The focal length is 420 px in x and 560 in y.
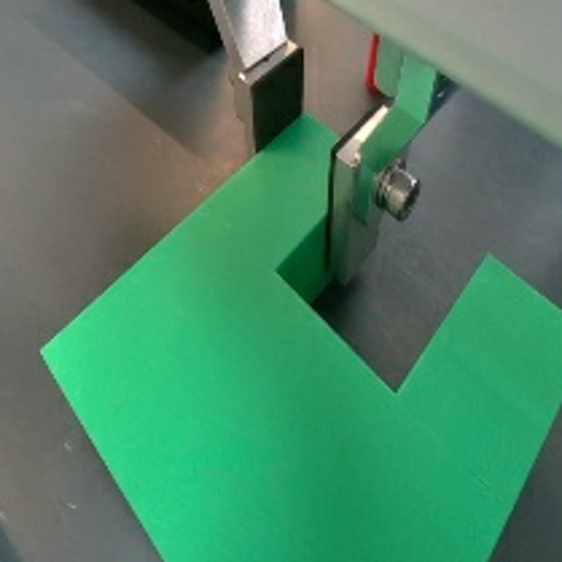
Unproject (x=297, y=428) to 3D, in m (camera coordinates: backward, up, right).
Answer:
(-0.102, -0.027, 0.004)

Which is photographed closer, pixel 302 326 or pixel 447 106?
pixel 302 326

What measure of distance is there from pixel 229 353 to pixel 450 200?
0.108 metres

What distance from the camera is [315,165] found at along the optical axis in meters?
0.145

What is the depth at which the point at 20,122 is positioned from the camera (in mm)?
193

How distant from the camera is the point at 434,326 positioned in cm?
14.5

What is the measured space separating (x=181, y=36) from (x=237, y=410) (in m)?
0.172

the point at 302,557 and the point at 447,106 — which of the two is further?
the point at 447,106

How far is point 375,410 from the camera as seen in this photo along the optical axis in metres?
0.103

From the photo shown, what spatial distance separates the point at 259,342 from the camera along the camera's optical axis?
0.113 meters

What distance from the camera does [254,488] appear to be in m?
0.097

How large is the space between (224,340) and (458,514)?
0.217 feet

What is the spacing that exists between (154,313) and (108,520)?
0.046 m

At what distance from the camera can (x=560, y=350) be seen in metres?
0.111

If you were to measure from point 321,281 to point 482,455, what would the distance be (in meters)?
0.070

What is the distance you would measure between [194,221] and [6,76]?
0.469 feet

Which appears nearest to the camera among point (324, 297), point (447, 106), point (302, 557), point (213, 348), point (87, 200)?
point (302, 557)

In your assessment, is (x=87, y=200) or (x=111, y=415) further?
(x=87, y=200)

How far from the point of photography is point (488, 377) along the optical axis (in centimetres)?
10.7

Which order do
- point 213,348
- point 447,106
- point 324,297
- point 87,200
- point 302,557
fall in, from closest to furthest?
point 302,557
point 213,348
point 324,297
point 87,200
point 447,106

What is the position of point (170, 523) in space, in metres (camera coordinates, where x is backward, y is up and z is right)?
(-0.094, -0.041, -0.025)

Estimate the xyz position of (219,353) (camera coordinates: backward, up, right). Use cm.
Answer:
(-11.3, -1.5, -1.7)

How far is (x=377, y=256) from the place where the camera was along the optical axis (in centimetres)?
15.8
